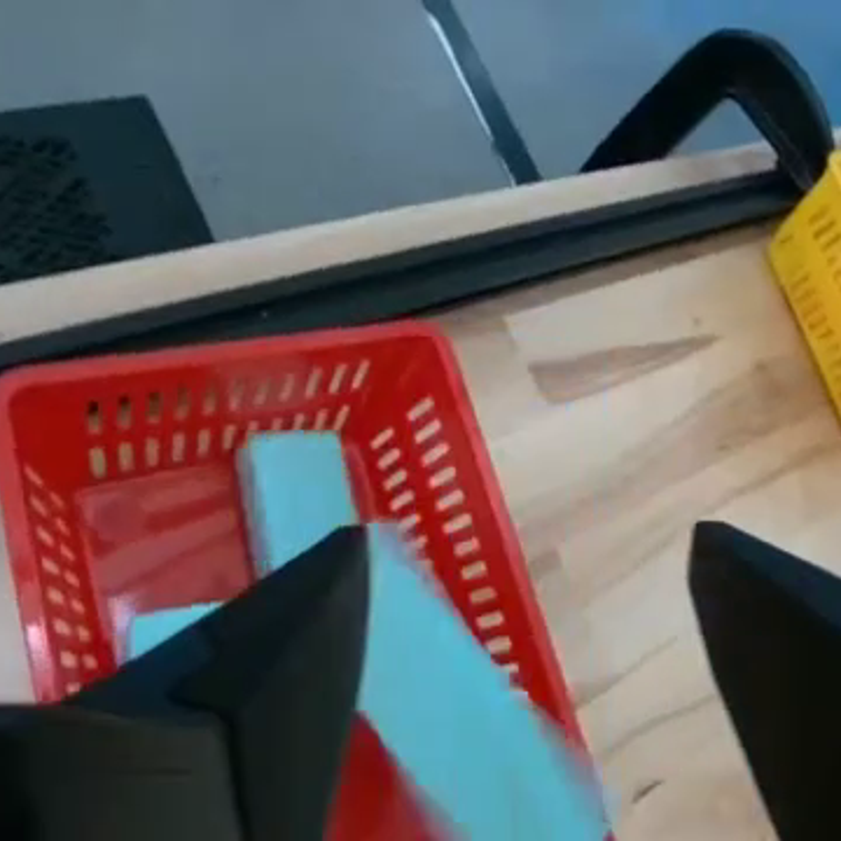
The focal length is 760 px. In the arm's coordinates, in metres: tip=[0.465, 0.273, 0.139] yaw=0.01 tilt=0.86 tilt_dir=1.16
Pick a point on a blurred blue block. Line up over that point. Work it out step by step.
Blurred blue block: pixel (405, 631)
Spot straight below the gripper: (296, 663)
Gap right in the picture ≈ 0.016 m
Gap up in the picture ≈ 0.004 m
Picture right, in the arm's axes = (cos(yaw), sin(yaw)) = (cos(0.01), sin(0.01)) = (1.000, 0.010)
Picture up, in the arm's axes = (-sin(yaw), cos(yaw)) = (-0.010, 1.000)
Move = gap right * picture right + gap up * picture up = 0.016 * (1.000, 0.010) + 0.004 * (-0.010, 1.000) = (0.016, 0.004) m
New position = tip + move = (0.465, 0.273) + (0.016, 0.004) = (0.481, 0.277) m
Distance to move = sqrt(0.016^2 + 0.004^2) = 0.016 m
Lined up already (within 0.02 m)? 0.016 < 0.02, so yes
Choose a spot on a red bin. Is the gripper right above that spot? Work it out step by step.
Red bin: pixel (477, 505)
Spot straight below the gripper: (296, 663)
Gap right in the picture ≈ 0.034 m
Gap up in the picture ≈ 0.038 m
Picture right, in the arm's axes = (cos(yaw), sin(yaw)) = (cos(0.01), sin(0.01)) = (1.000, 0.010)
Picture up, in the arm's axes = (-sin(yaw), cos(yaw)) = (-0.010, 1.000)
Move = gap right * picture right + gap up * picture up = 0.034 * (1.000, 0.010) + 0.038 * (-0.010, 1.000) = (0.034, 0.038) m
New position = tip + move = (0.465, 0.273) + (0.034, 0.038) = (0.499, 0.311) m
Distance to move = sqrt(0.034^2 + 0.038^2) = 0.051 m
Lined up (within 0.02 m)? 0.051 >= 0.02, so no
